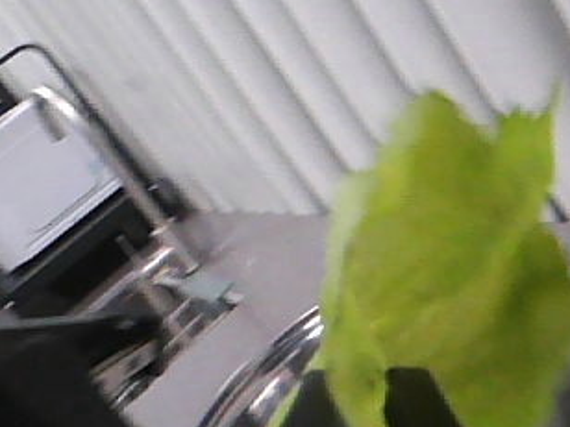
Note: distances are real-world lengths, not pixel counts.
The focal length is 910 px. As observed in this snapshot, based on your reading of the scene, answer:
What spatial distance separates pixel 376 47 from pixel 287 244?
0.460 metres

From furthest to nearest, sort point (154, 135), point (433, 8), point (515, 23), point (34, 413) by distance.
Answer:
point (154, 135)
point (433, 8)
point (515, 23)
point (34, 413)

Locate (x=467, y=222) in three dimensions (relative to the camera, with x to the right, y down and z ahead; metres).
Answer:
(0.023, 0.001, 0.116)

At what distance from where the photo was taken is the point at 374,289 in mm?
113

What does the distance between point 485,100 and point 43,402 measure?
70.1cm

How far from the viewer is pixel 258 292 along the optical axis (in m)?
1.257

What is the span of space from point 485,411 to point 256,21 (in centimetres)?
100.6

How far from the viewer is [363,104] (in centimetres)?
105.5

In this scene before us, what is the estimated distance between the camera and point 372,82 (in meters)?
1.011

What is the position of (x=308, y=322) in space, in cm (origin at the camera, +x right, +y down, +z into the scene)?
(1.8, 8.6, 72.2)

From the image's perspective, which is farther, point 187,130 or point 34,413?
point 187,130

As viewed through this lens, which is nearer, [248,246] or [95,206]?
[248,246]

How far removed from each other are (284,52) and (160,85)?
0.398 metres

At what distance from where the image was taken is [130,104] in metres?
1.617

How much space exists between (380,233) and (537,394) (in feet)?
0.130

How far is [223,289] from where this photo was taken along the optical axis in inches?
52.51

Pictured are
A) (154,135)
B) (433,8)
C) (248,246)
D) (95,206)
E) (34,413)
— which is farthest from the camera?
(95,206)

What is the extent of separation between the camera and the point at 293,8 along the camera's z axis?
101.4 centimetres

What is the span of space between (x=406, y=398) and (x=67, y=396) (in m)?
0.131

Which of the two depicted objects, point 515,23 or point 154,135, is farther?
point 154,135

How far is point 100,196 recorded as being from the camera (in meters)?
1.863

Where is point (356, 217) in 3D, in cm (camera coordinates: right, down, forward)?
(0.9, 0.0, 11.2)

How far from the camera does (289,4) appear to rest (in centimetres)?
101.6
